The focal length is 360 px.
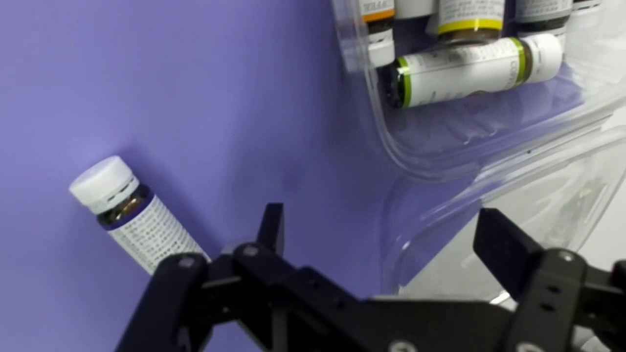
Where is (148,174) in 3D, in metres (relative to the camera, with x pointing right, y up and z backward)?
(-0.075, 0.002, -0.162)

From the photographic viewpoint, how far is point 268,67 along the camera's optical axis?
16.2cm

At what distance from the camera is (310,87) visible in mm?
172

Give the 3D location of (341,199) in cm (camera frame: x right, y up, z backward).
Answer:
(1.5, -1.2, -20.3)

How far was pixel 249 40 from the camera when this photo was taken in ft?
0.509

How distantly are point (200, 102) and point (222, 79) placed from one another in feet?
0.046

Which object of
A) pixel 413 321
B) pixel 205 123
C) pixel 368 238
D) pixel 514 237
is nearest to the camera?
pixel 413 321

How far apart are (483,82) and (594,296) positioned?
0.321ft

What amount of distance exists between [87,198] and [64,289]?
0.060m

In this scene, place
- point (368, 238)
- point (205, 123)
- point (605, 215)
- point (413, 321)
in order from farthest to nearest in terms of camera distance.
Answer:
point (605, 215) → point (368, 238) → point (205, 123) → point (413, 321)

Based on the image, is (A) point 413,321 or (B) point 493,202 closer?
(A) point 413,321

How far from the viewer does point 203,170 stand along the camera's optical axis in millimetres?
170

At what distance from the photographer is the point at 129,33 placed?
0.459 ft

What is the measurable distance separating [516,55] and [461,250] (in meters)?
0.140

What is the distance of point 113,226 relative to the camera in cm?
14.7

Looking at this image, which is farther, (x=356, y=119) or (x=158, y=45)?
(x=356, y=119)

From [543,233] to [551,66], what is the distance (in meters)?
0.158

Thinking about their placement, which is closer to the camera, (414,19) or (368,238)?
(414,19)

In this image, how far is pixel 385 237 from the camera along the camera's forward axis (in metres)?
0.225

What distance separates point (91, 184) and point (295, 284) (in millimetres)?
99

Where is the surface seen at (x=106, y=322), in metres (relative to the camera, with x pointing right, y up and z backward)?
(-0.107, -0.074, -0.184)

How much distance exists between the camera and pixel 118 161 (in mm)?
147

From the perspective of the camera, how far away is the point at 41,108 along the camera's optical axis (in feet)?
0.458
